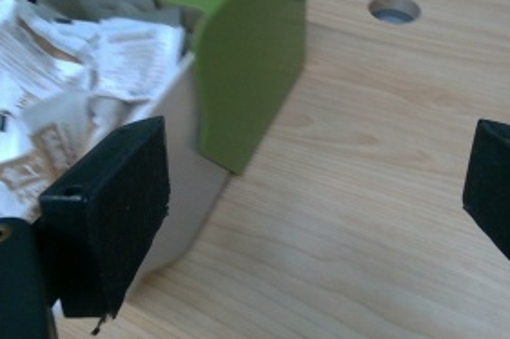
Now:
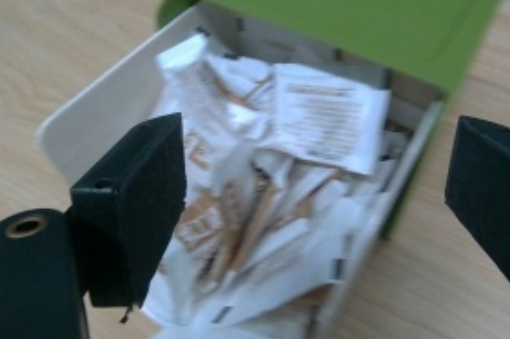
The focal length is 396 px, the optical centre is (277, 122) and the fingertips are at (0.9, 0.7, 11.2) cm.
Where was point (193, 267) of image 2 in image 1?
[20, 204]
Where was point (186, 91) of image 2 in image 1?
[3, 50]
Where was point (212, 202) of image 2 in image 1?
[36, 146]
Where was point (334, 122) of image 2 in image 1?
[146, 62]
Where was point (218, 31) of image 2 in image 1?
out of view
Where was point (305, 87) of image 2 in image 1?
[121, 36]
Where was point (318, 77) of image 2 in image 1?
[133, 25]
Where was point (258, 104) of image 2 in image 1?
[86, 58]
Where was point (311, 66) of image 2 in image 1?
[126, 17]
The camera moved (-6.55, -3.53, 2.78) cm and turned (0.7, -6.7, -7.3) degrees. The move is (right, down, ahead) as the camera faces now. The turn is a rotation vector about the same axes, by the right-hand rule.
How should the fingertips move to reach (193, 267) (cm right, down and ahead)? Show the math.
Match in image 1: (20, 204)
Lens distortion: small
With the camera's turn undone = (20, 204) rotated by (-0.7, 6.7, 7.3) degrees = (73, 175)
Disparity in x = 73 - 193 = -120 px
Pixels from centre = 73 - 277 = -204 px
Depth = (focal length * move right - pixels from centre * move ahead) / disparity = (396 * (-6.55) - (-204) * 2.78) / (-120) = (-2593.8 - (-567.12)) / (-120) = -2026.68 / (-120) = 16.9 cm
Right of the camera = (x - centre x) * depth / focal length = (193 - 277) * 16.9 / 396 = -3.6 cm
Down from the camera = (y - centre y) * depth / focal length = (267 - 122) * 16.9 / 396 = 6.2 cm
Offset = (right, down, depth) - fingertips = (-3.6, 6.2, 16.9) - (0.9, 0.7, 11.2) = (-4.5, 5.5, 5.7) cm
Between the fingers? no
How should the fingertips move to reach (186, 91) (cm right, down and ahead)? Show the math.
Match in image 1: (3, 50)
Lens distortion: small
With the camera's turn undone = (3, 50) rotated by (-0.7, 6.7, 7.3) degrees = (77, 31)
Disparity in x = 77 - 186 = -109 px
Pixels from centre = 77 - 277 = -200 px
Depth = (focal length * move right - pixels from centre * move ahead) / disparity = (396 * (-6.55) - (-200) * 2.78) / (-109) = (-2593.8 - (-556)) / (-109) = -2037.8 / (-109) = 18.7 cm
Right of the camera = (x - centre x) * depth / focal length = (186 - 277) * 18.7 / 396 = -4.3 cm
Down from the camera = (y - centre y) * depth / focal length = (91 - 122) * 18.7 / 396 = -1.5 cm
Offset = (right, down, depth) - fingertips = (-4.3, -1.5, 18.7) - (0.9, 0.7, 11.2) = (-5.2, -2.2, 7.5) cm
Between the fingers? no
